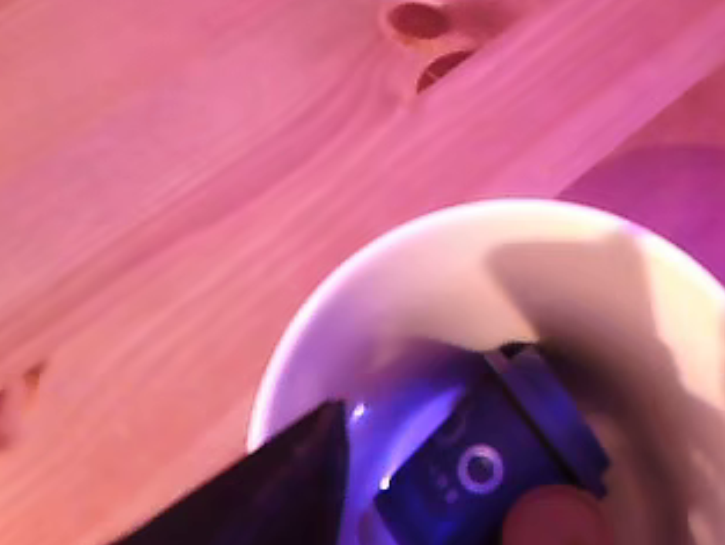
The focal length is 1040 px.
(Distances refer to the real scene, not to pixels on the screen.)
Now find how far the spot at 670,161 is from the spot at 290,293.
10 cm

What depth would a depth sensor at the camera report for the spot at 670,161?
26 cm

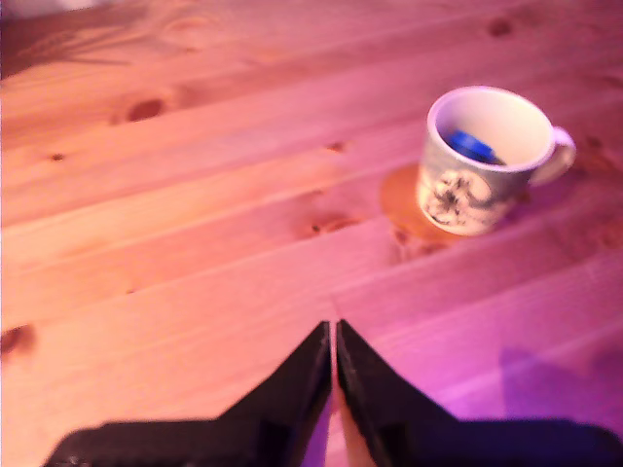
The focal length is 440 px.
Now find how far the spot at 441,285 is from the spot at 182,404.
19 cm

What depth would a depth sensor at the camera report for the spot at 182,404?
28 cm

